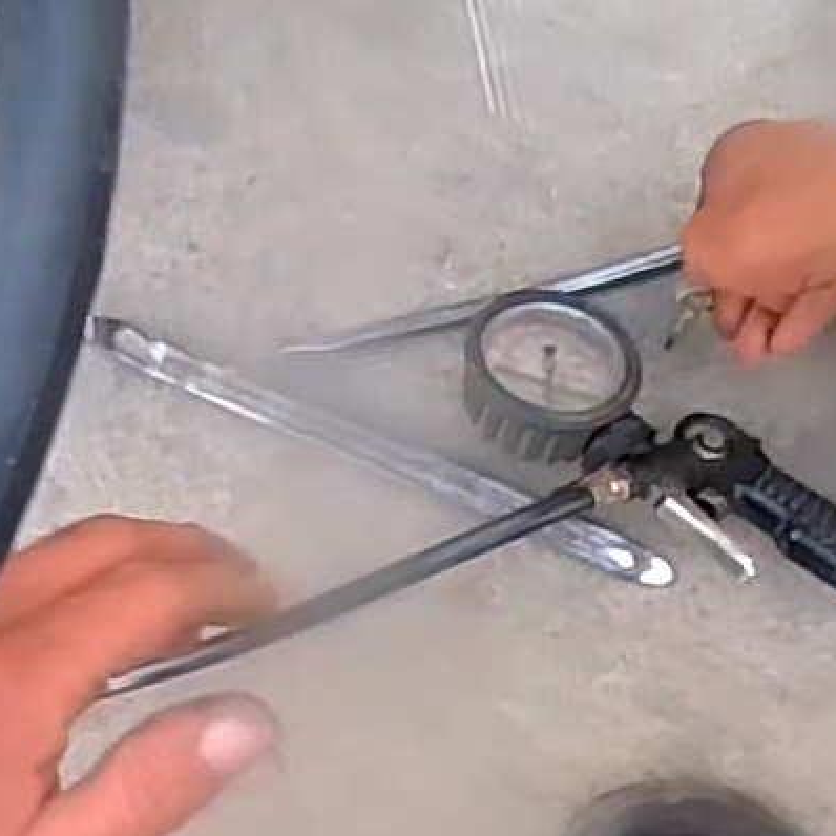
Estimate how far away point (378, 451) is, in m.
0.575
